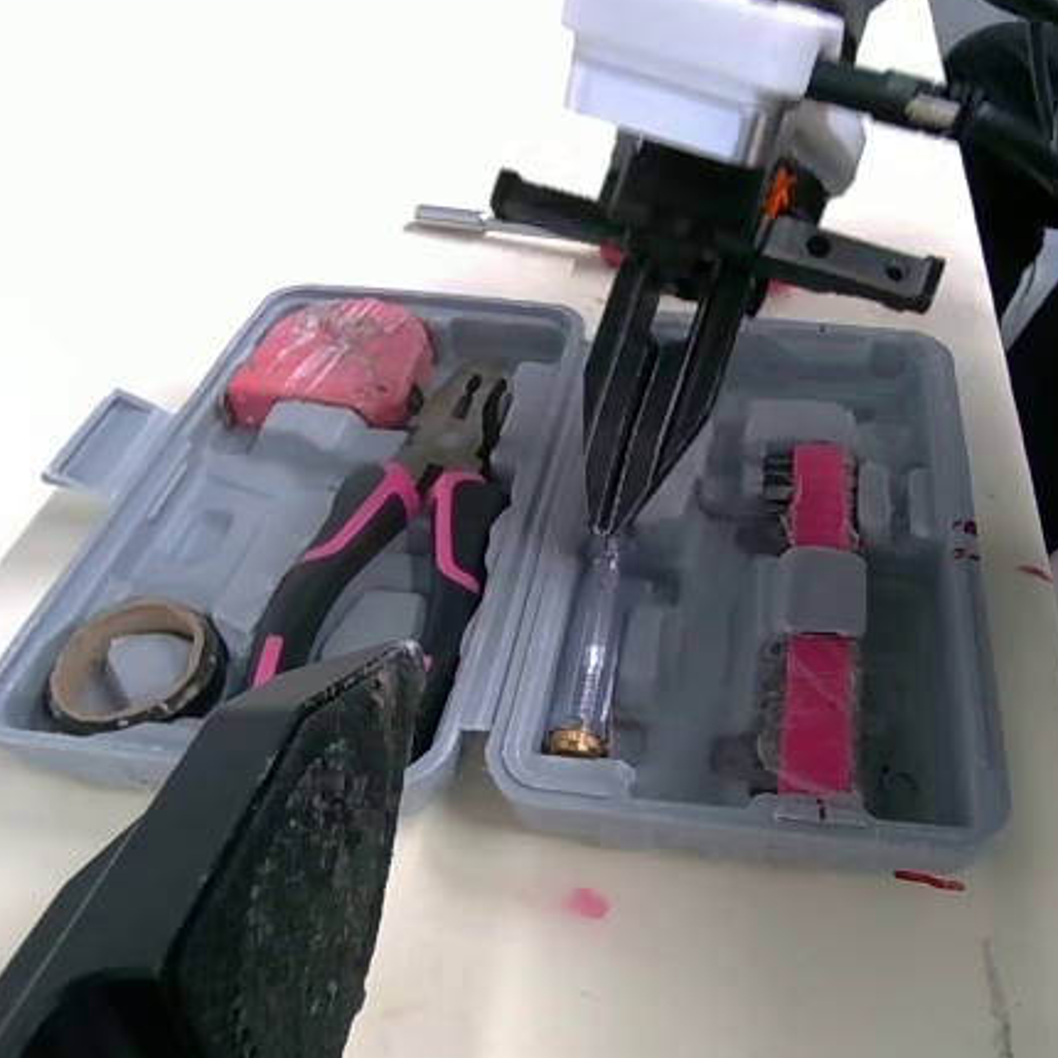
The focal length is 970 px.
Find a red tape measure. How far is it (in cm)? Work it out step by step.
Position in the image: (328, 370)
Endpoints: (242, 364), (431, 364)
Span in the image = 431 - 242 = 189 px
True span ≈ 5.9 cm
Distance = focal length × true span / span in the image = 970 × 5.9 / 189 = 30.3 cm
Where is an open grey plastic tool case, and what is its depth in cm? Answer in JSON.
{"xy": [918, 626], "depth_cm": 25.7}
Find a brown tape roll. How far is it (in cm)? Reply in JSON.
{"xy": [129, 665], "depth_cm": 23.9}
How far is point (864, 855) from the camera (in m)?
0.215
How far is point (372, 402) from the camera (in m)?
0.297
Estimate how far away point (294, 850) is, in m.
0.069
